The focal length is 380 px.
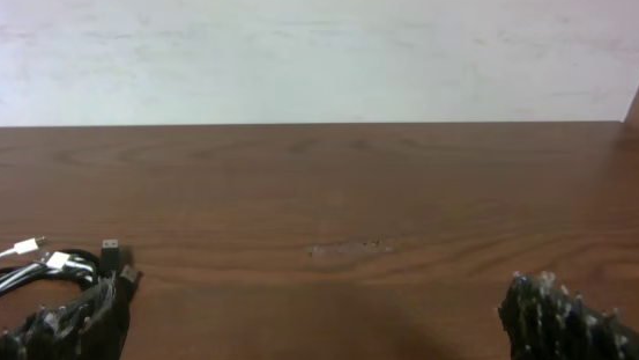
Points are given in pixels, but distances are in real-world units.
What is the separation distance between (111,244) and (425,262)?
0.285m

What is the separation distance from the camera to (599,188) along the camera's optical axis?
0.467 meters

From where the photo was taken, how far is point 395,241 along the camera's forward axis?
0.376 meters

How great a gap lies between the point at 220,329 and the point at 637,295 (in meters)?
0.347

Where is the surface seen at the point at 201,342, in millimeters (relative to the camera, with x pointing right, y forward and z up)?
(-87, 274, -120)

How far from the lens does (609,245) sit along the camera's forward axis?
0.377 metres

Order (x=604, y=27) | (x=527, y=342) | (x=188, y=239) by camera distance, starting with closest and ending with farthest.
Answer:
(x=527, y=342), (x=188, y=239), (x=604, y=27)

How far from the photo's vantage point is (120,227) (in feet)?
1.257

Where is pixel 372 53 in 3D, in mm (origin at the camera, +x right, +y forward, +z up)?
(80, 571, 191)

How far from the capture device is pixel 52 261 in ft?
1.006

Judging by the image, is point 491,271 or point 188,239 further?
point 188,239

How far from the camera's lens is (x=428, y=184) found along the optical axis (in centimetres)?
46.7

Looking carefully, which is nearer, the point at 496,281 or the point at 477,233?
the point at 496,281

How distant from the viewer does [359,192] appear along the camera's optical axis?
449 millimetres

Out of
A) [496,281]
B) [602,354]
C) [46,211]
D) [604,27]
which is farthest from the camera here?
[604,27]

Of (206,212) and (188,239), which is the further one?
(206,212)

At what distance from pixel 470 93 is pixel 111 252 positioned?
0.555 metres

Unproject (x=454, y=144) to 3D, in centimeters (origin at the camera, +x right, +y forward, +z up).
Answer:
(20.1, 56.5, 5.4)

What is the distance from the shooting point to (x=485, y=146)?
1.835 feet

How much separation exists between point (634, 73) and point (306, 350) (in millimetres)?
685

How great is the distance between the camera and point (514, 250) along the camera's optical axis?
1.203ft

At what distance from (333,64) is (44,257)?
0.441m

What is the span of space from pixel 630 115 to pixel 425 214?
491 millimetres
